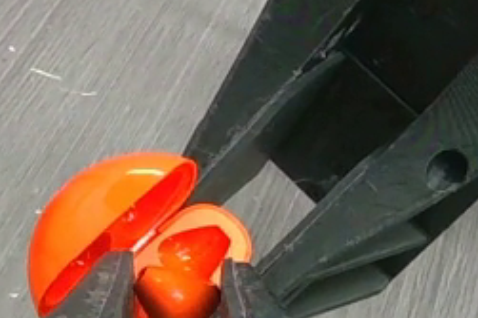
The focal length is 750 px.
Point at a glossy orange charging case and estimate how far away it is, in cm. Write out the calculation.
Position in the image: (126, 202)
Endpoints: (60, 192), (194, 302)
Apparent size = √((194 - 60)² + (302 - 192)²) = 173 px
Actual size ≈ 3.7 cm
Distance = focal length · actual size / apparent size = 750 · 3.7 / 173 = 16.0 cm
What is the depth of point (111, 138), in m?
0.39
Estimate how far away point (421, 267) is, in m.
0.38
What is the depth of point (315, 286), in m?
0.20
